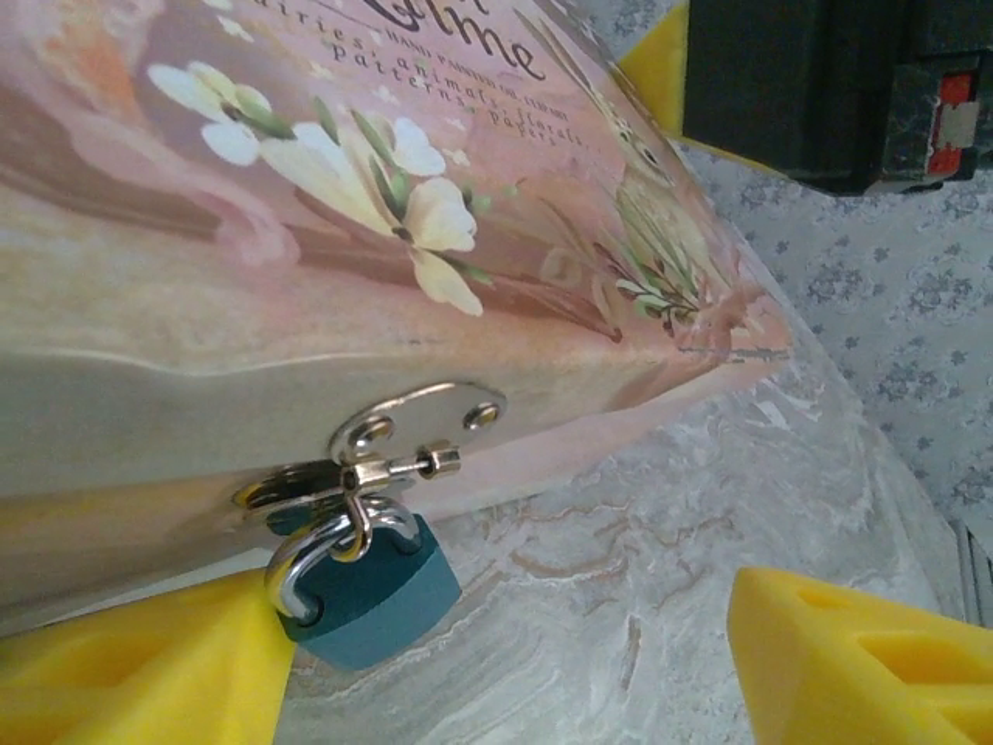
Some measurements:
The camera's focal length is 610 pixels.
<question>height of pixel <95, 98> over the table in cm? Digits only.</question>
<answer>8.6</answer>
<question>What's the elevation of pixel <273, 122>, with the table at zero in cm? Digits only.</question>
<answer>8.5</answer>
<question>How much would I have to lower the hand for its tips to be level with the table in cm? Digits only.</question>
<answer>5.2</answer>
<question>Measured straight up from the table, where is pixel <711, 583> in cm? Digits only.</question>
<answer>0.0</answer>
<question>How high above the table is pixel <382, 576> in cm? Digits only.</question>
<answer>4.9</answer>
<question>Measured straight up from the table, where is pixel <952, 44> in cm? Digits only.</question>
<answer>14.4</answer>
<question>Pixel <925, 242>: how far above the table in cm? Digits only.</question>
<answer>11.1</answer>
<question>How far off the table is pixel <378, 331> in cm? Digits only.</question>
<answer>8.5</answer>
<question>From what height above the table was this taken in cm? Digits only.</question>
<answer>12.3</answer>
